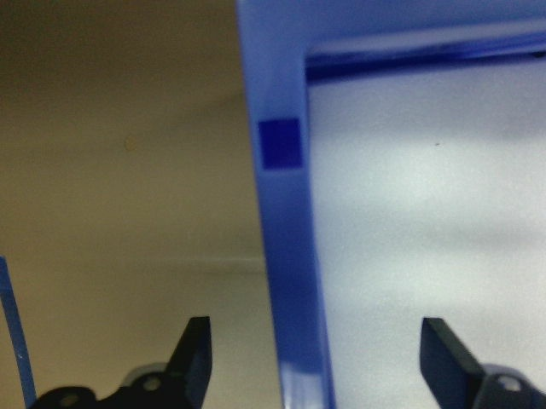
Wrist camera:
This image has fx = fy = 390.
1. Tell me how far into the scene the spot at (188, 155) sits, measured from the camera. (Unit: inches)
8.5 in.
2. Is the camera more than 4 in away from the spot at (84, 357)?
Yes.
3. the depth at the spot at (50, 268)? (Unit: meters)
0.240 m.
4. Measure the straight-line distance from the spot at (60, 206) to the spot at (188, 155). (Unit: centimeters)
8.3 cm.
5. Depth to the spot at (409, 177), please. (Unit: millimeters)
206 mm.
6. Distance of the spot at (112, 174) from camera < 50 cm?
Yes.
